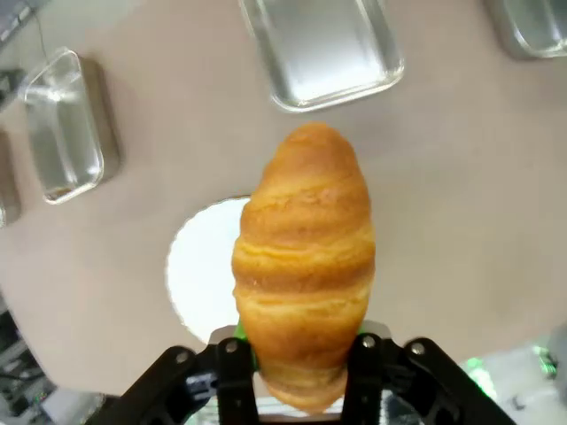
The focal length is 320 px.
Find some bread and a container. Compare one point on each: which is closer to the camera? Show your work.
Bread: at (304, 252), depth ≈ 10.5 cm
Container: at (330, 52), depth ≈ 30.6 cm
Compare the depths: 10.5 < 30.6
Answer: bread
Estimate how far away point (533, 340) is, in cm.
35.3
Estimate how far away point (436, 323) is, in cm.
36.9
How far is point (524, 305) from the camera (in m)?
0.343
